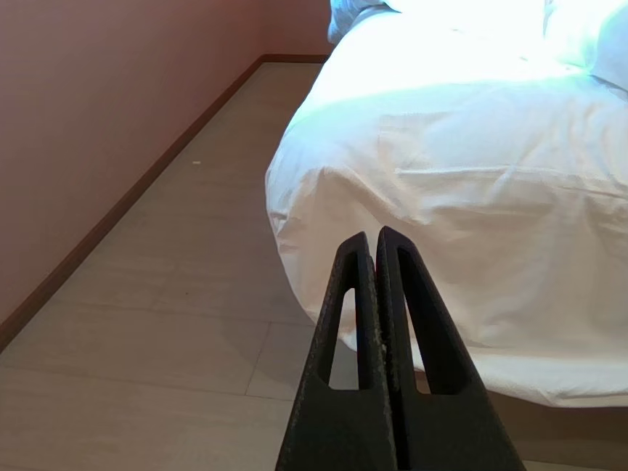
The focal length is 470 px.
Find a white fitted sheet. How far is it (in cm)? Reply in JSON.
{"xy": [590, 204], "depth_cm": 44.3}
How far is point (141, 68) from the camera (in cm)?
134.8
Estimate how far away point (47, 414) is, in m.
0.83
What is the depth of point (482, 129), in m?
0.47
